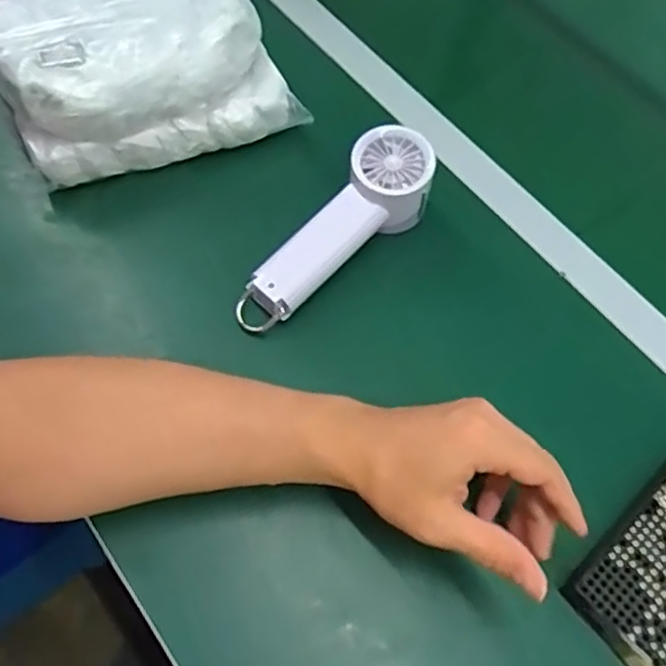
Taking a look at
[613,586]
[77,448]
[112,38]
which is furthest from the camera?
[112,38]

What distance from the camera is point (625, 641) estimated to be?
0.397 m

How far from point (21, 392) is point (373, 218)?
0.896 ft

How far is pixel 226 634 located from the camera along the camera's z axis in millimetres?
394

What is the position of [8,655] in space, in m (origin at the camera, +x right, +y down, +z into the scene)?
(-0.251, 0.250, 0.507)

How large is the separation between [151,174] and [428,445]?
13.53 inches

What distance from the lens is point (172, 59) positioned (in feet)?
1.574

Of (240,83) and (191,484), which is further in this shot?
(240,83)

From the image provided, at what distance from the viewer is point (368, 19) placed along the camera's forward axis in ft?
4.591

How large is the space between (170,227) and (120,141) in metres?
0.078

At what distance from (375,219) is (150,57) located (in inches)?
8.15

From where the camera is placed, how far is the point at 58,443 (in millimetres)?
366

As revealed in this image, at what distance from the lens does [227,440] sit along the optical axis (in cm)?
38.2

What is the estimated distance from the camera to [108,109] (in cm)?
48.5

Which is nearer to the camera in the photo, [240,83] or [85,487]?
[85,487]

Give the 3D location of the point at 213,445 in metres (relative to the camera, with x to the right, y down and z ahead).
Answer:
(-0.070, 0.066, 0.384)

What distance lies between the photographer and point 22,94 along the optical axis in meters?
0.466

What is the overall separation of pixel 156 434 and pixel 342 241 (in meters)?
0.200

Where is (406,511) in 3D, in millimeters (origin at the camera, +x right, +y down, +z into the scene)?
(40, 97, 358)

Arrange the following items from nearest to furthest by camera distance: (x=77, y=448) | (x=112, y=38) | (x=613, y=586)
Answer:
(x=77, y=448) < (x=613, y=586) < (x=112, y=38)

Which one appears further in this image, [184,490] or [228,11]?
[228,11]

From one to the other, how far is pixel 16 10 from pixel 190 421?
36.6cm

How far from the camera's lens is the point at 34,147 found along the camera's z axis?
497mm
